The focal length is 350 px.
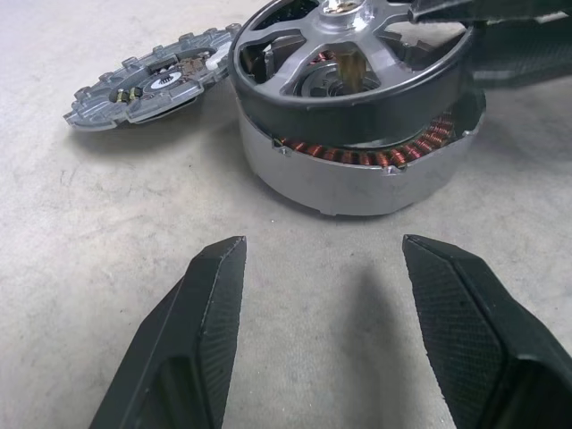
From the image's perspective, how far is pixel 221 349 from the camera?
2.96 inches

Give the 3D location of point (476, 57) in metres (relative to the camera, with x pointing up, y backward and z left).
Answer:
(0.038, -0.082, -0.045)

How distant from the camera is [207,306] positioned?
66mm

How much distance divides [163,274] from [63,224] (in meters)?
0.043

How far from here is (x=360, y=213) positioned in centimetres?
10.2

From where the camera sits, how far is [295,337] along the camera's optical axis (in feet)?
0.283

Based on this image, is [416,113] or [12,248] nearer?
[416,113]

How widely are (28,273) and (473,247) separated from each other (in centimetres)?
12.9

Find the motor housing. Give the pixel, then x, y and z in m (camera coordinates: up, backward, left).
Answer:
(357,173), at (0.011, -0.086, -0.018)

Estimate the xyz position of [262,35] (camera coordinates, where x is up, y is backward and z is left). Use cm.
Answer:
(5.8, -11.1, 0.7)

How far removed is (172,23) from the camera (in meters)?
0.203

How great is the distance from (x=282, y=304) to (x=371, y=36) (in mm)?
71

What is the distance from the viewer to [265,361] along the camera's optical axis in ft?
0.265

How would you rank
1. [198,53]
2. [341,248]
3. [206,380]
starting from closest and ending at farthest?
[206,380], [341,248], [198,53]

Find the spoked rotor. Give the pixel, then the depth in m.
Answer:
[349, 53], 0.090 m

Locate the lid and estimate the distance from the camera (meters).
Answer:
[152, 76], 0.145 meters

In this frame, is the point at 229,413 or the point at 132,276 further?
the point at 132,276

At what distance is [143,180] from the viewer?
0.123 meters

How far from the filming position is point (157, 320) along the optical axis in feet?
0.210
